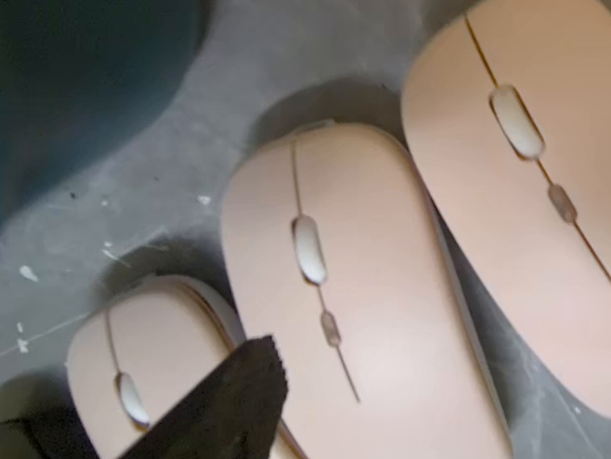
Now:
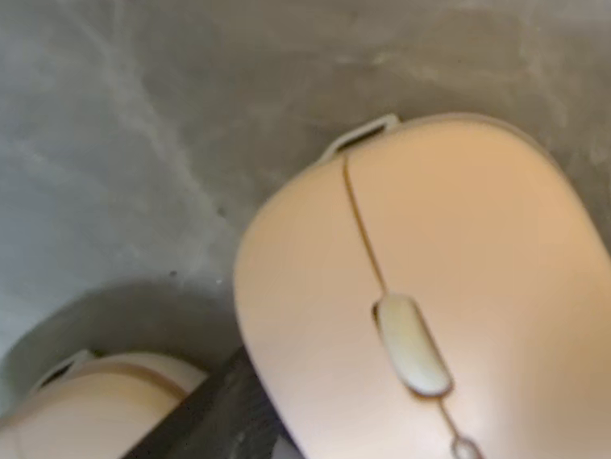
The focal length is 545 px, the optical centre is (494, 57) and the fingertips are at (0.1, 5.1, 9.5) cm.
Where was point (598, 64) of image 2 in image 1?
out of view
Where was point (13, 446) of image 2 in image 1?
[289, 155]
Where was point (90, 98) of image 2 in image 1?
out of view
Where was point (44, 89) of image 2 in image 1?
out of view
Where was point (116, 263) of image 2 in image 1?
[347, 69]
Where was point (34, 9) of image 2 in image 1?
out of view
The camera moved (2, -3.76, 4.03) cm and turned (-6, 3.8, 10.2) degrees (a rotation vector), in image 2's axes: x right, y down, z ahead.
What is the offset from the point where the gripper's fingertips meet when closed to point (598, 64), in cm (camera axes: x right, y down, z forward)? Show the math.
Match in image 1: out of view, so can't triangulate
Depth: about 8.2 cm
Right of the camera = (x - centre x) * depth / focal length = (598 - 494) * 8.2 / 545 = 1.6 cm
Down from the camera = (y - centre y) * depth / focal length = (64 - 57) * 8.2 / 545 = 0.1 cm
Offset = (right, down, depth) - fingertips = (1.6, 0.1, 8.2) - (0.1, 5.1, 9.5) = (1.5, -5.0, -1.3) cm
Between the fingers? no
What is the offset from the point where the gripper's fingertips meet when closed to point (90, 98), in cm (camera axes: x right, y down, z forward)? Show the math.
Match in image 1: out of view, so can't triangulate
Depth: about 8.4 cm
Right of the camera = (x - centre x) * depth / focal length = (90 - 494) * 8.4 / 545 = -6.2 cm
Down from the camera = (y - centre y) * depth / focal length = (98 - 57) * 8.4 / 545 = 0.6 cm
Offset = (right, down, depth) - fingertips = (-6.2, 0.6, 8.4) - (0.1, 5.1, 9.5) = (-6.3, -4.5, -1.1) cm
Between the fingers? no
